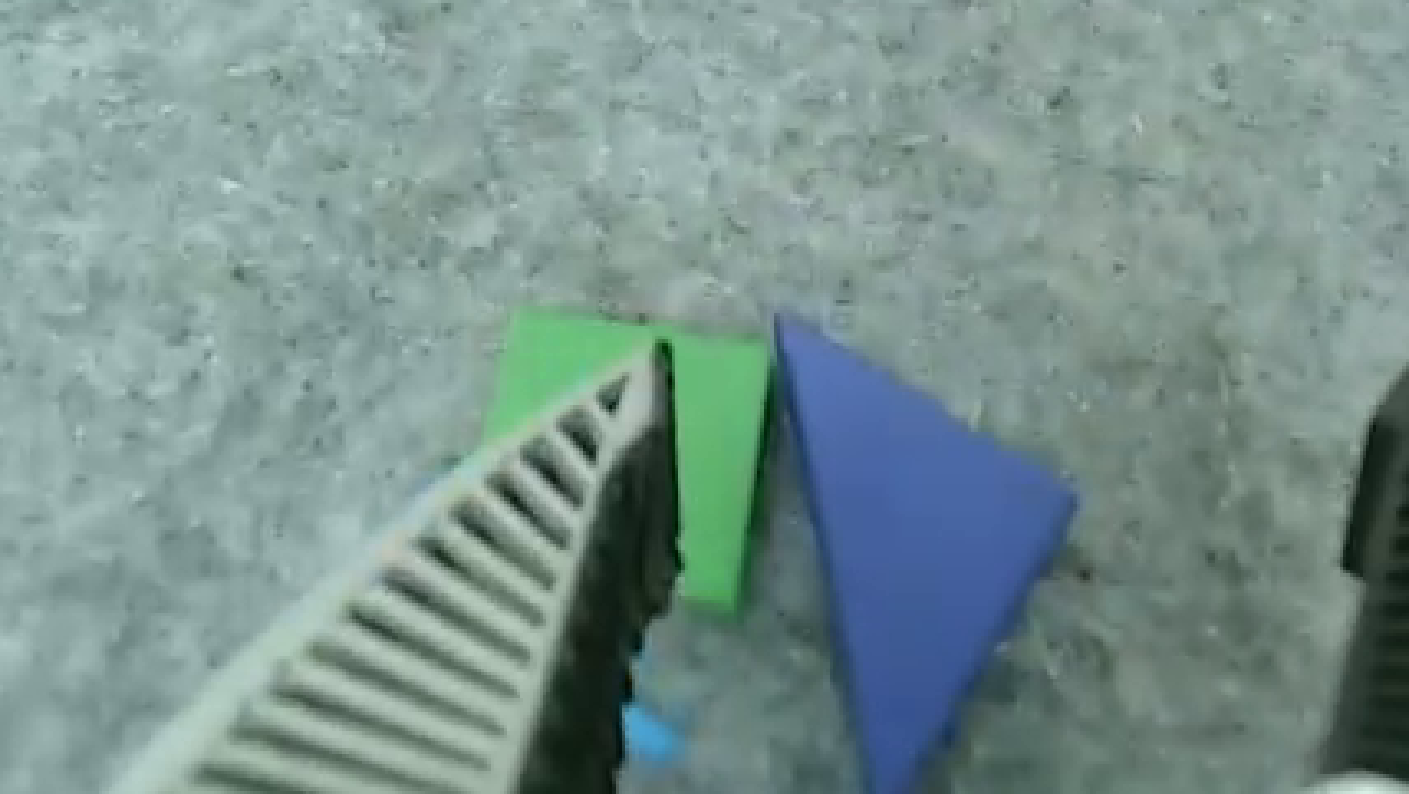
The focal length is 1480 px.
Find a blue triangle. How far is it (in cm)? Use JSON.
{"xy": [936, 522], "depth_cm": 19.2}
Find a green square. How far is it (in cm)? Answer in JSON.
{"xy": [554, 350], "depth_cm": 19.3}
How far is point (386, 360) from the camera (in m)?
0.200
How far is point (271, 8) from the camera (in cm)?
22.7
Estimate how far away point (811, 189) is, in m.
0.227
